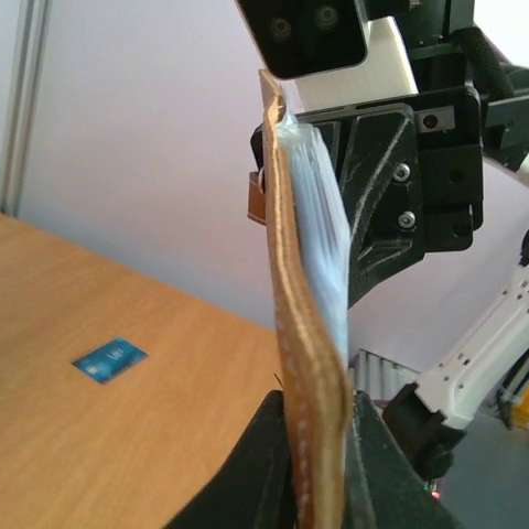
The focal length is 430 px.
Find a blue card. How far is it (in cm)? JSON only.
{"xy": [117, 355], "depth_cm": 58.1}
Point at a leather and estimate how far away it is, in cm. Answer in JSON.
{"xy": [315, 382], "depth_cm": 7.4}
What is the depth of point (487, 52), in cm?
24.9
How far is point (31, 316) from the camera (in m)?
0.581
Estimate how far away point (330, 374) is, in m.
0.075
